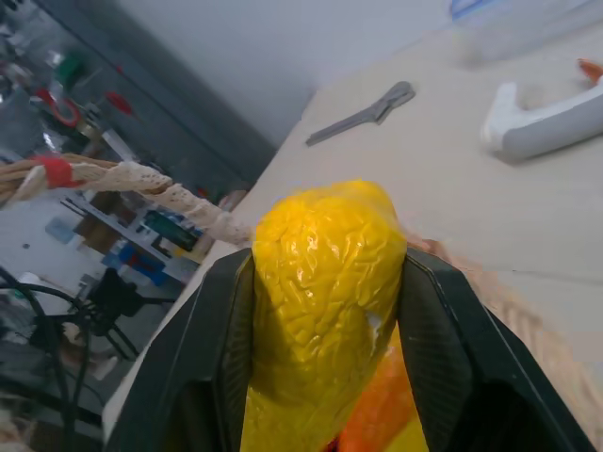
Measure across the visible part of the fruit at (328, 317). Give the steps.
Real span ≈ 3.3 cm
Opposite edges: (254, 313), (395, 321)
Span in the image = √((395 − 254)² + (321 − 313)²) = 141 px
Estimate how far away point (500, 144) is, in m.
0.304
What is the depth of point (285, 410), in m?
0.086
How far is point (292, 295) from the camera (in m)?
0.080
